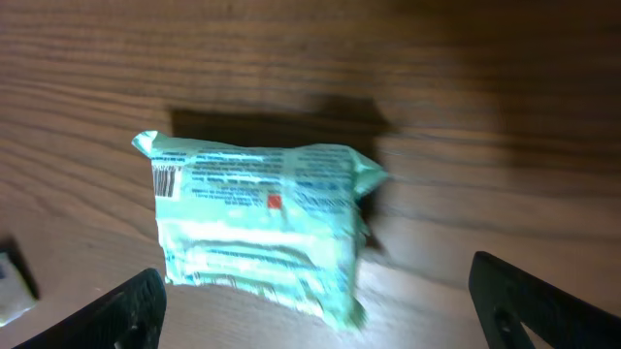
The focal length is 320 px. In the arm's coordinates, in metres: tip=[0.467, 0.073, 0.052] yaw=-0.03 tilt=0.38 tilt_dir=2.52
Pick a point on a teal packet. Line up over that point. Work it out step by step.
Teal packet: at (262, 227)
Going straight down, the gripper lands at: (328, 253)
Error right in the picture: about -0.027 m
Error up in the picture: about 0.007 m
Picture right, in the arm's axes = (cos(yaw), sin(yaw)) = (cos(-0.03), sin(-0.03)) = (1.000, -0.030)
Picture up, in the arm's axes = (-sin(yaw), cos(yaw)) = (0.030, 1.000)
Move = error right * picture right + error up * picture up = -0.027 * (1.000, -0.030) + 0.007 * (0.030, 1.000) = (-0.027, 0.008) m
New position = tip + move = (0.467, 0.073) + (-0.027, 0.008) = (0.440, 0.081) m
Length of the move = sqrt((-0.027)^2 + 0.008^2) = 0.028 m
Lined up to begin with (within 0.02 m)? 0.028 >= 0.02, so no
